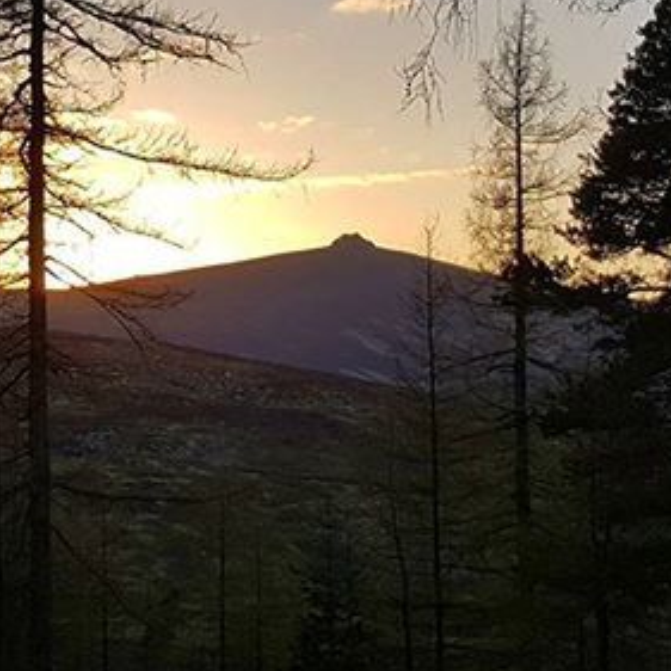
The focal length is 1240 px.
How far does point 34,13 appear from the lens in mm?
13495

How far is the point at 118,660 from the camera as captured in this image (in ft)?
149

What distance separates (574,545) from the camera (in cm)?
1984

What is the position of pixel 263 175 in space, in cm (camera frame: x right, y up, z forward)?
(-78, 175, 1347)

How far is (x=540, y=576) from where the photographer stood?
1895cm

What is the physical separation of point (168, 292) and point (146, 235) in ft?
2.33

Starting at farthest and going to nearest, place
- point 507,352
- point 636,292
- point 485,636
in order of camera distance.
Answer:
point 485,636
point 507,352
point 636,292

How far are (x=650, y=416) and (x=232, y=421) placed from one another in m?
61.7

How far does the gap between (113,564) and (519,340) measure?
123 ft

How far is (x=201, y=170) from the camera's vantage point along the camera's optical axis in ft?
45.3

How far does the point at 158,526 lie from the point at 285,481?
8.70m

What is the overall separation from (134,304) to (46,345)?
43.1 inches

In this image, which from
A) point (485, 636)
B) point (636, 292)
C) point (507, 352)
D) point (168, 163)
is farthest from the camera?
point (485, 636)

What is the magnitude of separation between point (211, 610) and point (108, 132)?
129ft

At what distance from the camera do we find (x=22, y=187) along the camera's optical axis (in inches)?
539

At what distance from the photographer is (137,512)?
202 feet

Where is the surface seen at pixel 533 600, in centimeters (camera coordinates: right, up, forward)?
(344, -458, 2188)

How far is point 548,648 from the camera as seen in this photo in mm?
22585

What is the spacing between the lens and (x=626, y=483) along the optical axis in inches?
688

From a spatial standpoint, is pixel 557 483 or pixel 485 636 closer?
pixel 557 483

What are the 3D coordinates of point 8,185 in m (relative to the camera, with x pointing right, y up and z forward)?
(-3.64, 1.68, 13.77)

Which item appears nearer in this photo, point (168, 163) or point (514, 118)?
point (168, 163)
